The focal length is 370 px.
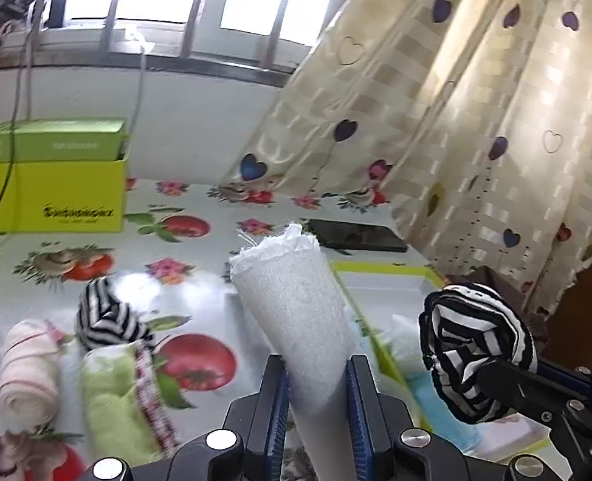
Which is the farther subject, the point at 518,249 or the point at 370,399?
the point at 518,249

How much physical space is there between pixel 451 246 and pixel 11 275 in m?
0.874

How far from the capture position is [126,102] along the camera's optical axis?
21.52 inches

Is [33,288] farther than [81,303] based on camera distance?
Yes

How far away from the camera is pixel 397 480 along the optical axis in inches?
2.57

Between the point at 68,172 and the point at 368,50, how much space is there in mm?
487

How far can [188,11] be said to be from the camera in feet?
1.677

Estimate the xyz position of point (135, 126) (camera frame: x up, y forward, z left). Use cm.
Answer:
(19.7, 57.1, 27.0)

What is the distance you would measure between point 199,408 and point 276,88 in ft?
1.709

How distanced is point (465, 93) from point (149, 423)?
74.9cm

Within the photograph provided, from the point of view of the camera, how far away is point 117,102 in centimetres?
54.2

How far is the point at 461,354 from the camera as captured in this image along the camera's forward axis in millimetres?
163

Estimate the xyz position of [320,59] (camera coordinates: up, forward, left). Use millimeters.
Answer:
(304, 575, -37)

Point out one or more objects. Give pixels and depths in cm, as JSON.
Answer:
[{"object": "green towel", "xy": [114, 402], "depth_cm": 20.4}, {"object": "cream rolled towel", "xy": [28, 372], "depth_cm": 18.8}, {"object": "flowered desk", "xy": [30, 254], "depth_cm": 35.7}, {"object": "striped sock ball", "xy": [109, 316], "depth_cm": 25.7}, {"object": "white rolled towel", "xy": [297, 321], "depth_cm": 11.0}]

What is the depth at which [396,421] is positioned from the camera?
0.082 metres

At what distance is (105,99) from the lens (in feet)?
1.751

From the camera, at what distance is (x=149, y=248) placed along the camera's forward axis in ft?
1.421

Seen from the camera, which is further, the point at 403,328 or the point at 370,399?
the point at 403,328
